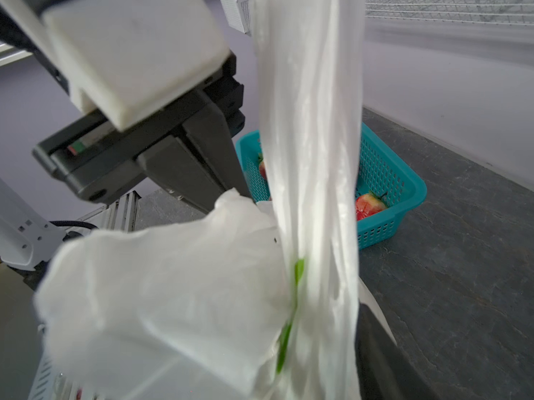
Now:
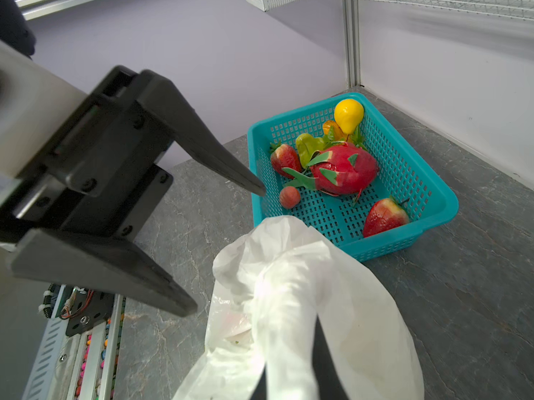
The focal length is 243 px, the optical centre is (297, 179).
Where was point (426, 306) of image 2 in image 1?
[408, 289]
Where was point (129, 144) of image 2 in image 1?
moved
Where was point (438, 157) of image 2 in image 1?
[415, 154]
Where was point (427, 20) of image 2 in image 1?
[394, 31]
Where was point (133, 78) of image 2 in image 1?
moved
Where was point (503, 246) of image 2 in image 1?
[477, 229]
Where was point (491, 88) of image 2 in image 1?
[456, 86]
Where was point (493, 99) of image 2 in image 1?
[459, 96]
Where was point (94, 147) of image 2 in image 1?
moved
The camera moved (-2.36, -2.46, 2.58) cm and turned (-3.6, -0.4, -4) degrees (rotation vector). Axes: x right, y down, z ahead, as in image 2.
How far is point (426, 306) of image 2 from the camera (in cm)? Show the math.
In image 1: (408, 289)
Lens distortion: small, but non-square pixels can throw off triangulation
Depth: about 32.8 cm
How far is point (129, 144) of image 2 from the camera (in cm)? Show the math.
In image 1: it moved, so can't triangulate
Depth: about 13.4 cm
